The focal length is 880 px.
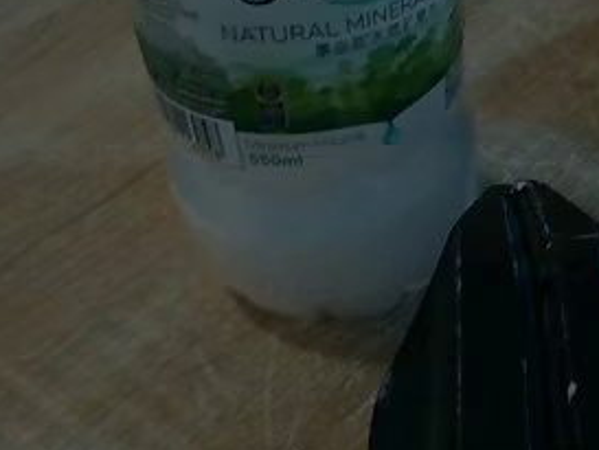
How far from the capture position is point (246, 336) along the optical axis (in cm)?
19.6

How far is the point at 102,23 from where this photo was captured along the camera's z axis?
290mm

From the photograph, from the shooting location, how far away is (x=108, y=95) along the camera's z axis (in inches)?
10.34

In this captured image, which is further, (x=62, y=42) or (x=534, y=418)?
(x=62, y=42)

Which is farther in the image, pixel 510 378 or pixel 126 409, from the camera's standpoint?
pixel 126 409

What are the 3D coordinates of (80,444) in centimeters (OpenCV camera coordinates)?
(-4.1, 4.1, 18.5)

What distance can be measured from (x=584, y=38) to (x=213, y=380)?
147 mm

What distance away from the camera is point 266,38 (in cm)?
13.6

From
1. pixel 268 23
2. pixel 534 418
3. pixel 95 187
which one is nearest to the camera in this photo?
pixel 534 418

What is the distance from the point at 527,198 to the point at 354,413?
0.10 metres

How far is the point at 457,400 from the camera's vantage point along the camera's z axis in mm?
71

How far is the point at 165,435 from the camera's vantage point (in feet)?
0.60

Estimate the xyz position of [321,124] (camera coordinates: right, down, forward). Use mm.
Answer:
(4, -17, 149)

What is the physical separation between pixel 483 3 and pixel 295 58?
0.497 ft

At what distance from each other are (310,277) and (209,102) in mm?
45

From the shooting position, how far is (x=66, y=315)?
20.8cm

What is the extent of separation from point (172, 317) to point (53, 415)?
0.03 metres

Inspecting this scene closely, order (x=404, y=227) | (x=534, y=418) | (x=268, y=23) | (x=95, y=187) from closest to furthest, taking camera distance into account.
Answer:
(x=534, y=418)
(x=268, y=23)
(x=404, y=227)
(x=95, y=187)

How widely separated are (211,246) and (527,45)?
0.404 feet

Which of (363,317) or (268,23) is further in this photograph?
(363,317)

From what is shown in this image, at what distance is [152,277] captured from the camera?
212 mm

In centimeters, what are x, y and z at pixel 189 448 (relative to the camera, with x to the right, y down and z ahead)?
(-2.0, 4.2, 18.0)

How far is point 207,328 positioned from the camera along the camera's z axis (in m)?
0.20
